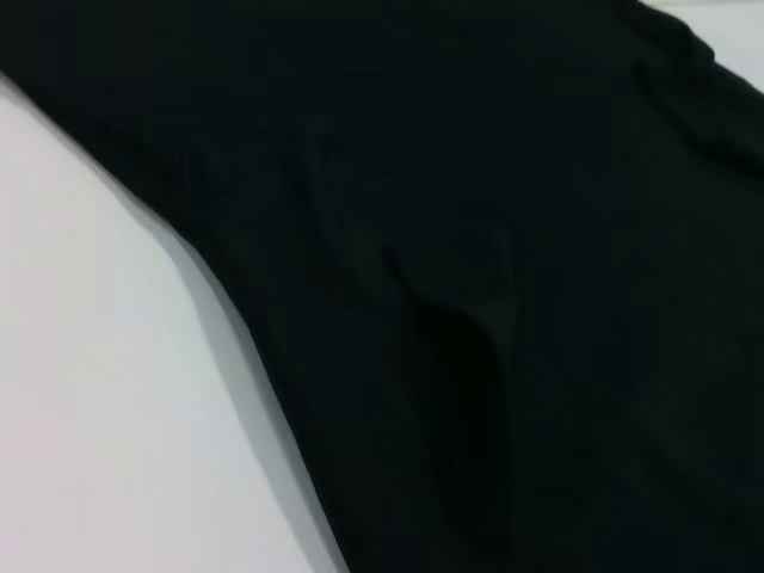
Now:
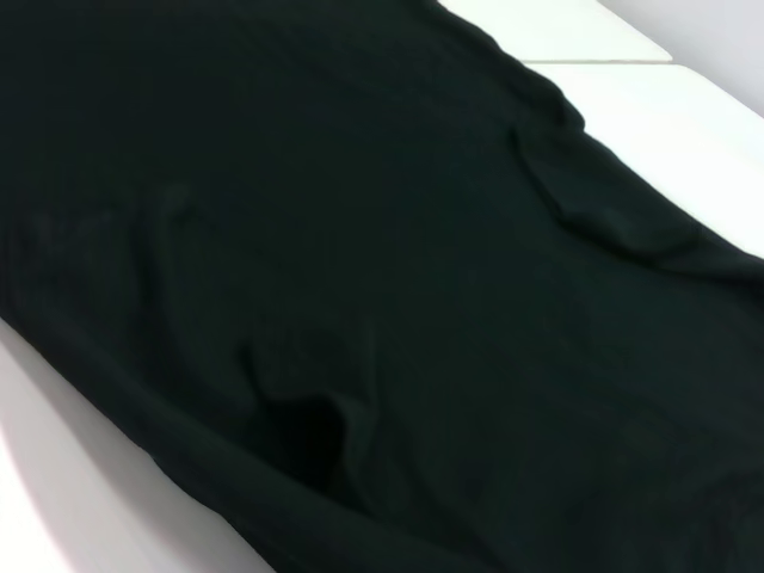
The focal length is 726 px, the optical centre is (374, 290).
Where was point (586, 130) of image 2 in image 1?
[716, 61]
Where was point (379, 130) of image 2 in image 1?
[502, 70]
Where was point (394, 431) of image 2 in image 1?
[536, 327]
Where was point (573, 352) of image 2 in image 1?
[714, 265]
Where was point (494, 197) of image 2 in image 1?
[623, 126]
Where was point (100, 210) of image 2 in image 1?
[257, 141]
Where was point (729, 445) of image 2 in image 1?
out of view
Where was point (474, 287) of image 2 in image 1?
[607, 206]
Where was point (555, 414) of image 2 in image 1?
[698, 319]
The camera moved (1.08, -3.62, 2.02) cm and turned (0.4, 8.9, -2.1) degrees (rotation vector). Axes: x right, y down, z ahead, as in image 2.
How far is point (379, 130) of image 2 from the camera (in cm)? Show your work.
Match in image 1: (502, 70)
Lens distortion: small
Without the rotation = (502, 70) rotated by (-0.4, -8.9, 2.1) degrees = (396, 82)
Disparity in y = 82 - 130 = -48 px
Pixels from centre = 82 - 290 = -208 px
Depth = (focal length × move down - pixels from centre × move ahead) / disparity = (726 × (-3.62) - (-208) × 2.02) / (-48) = (-2628.12 - (-420.16)) / (-48) = -2207.96 / (-48) = 46.0 cm
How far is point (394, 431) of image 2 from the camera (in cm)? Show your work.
Match in image 1: (536, 327)
Lens distortion: small
Without the rotation = (536, 327) rotated by (-0.4, -8.9, 2.1) degrees = (419, 335)
Disparity in y = 335 - 431 = -96 px
Pixels from centre = 335 - 290 = 45 px
Depth = (focal length × move down - pixels from centre × move ahead) / disparity = (726 × (-3.62) - 45 × 2.02) / (-96) = (-2628.12 - 90.9) / (-96) = -2719.02 / (-96) = 28.3 cm
